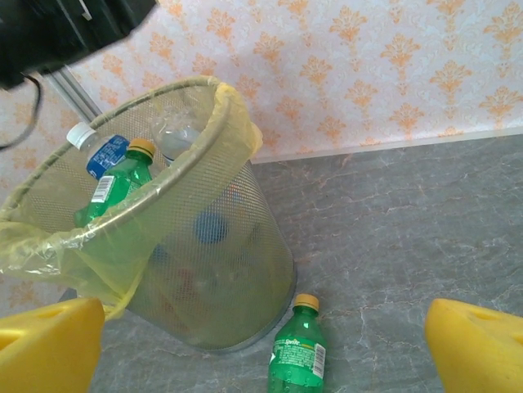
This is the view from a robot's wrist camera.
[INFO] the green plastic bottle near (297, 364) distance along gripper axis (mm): 151
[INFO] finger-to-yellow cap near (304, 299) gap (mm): 323
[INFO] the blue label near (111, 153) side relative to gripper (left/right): left
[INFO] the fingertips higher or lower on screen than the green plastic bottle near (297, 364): higher
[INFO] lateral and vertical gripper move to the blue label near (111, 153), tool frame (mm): left by 187, down by 53
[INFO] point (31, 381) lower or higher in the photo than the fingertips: lower
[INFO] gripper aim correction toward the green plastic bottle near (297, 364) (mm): right by 33, down by 232
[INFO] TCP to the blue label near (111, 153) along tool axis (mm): 300
